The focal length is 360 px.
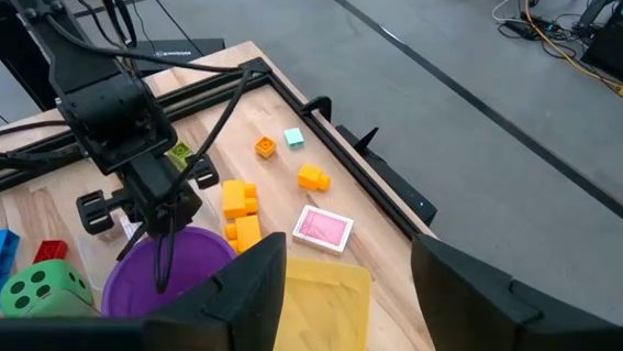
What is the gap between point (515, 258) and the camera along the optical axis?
1555 mm

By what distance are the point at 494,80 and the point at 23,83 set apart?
94.09 inches

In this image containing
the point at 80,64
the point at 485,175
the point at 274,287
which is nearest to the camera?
the point at 274,287

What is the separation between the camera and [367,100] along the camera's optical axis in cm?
217.0

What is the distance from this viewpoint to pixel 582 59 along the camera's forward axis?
95.21 inches

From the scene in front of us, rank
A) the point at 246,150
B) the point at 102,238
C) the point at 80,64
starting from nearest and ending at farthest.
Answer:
the point at 80,64 → the point at 102,238 → the point at 246,150

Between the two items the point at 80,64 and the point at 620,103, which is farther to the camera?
the point at 620,103

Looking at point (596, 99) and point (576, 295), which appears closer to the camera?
point (576, 295)

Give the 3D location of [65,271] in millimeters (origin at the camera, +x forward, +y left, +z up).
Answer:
(520, 359, -140)

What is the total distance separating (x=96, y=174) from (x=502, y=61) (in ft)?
8.39

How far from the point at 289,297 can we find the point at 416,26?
2606 millimetres

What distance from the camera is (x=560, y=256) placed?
1.56m

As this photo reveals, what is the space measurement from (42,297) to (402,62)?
7.708 feet

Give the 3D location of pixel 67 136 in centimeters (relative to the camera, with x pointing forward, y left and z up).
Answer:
(74.3, 50.2, 7.9)

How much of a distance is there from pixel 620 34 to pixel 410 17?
1327 mm

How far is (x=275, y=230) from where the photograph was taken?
639mm

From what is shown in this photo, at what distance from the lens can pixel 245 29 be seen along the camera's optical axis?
8.641ft

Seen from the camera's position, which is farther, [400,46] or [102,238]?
[400,46]

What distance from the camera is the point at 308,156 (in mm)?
743

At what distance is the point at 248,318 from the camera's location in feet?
0.22

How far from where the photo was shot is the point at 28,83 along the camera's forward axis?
979mm

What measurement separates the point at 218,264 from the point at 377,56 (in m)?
2.23

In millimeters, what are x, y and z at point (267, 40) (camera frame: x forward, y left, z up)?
(2549, 307, 948)
